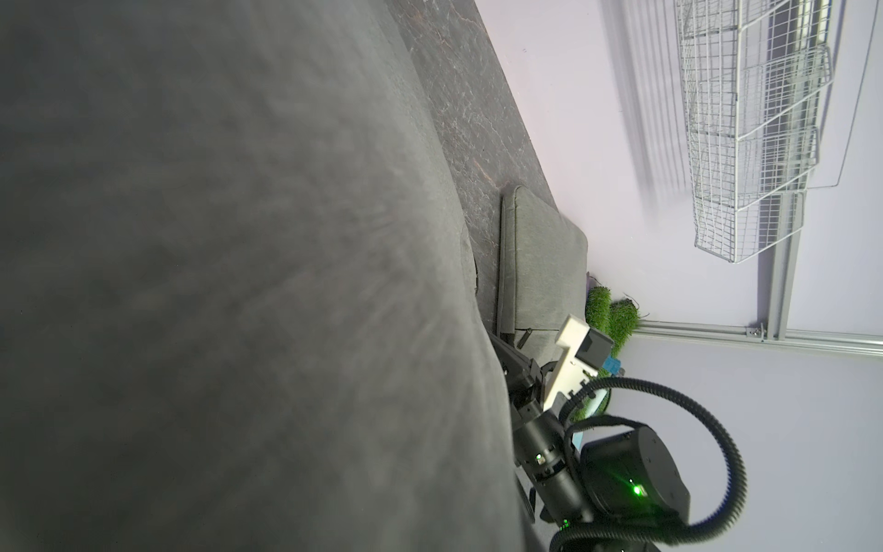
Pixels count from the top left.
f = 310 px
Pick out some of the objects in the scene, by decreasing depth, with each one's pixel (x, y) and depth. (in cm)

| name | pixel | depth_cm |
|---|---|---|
| gray fabric cushion | [543, 261] | 54.2 |
| white device | [570, 373] | 29.4 |

